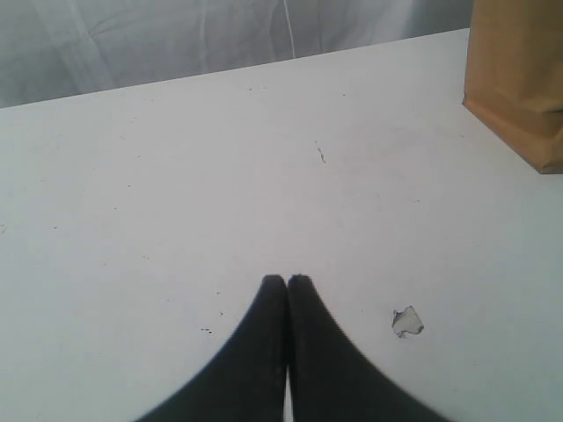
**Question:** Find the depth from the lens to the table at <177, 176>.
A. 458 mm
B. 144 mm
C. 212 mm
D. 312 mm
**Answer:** A

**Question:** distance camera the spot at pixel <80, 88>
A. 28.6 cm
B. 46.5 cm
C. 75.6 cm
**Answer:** C

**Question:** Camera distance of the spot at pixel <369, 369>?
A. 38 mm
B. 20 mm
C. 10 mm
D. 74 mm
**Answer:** D

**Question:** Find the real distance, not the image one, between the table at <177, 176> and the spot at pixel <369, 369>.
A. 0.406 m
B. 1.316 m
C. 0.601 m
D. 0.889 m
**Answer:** A

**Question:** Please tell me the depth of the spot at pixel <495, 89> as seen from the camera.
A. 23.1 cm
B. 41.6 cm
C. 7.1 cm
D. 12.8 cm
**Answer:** B

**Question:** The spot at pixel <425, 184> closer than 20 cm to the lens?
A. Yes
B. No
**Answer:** B

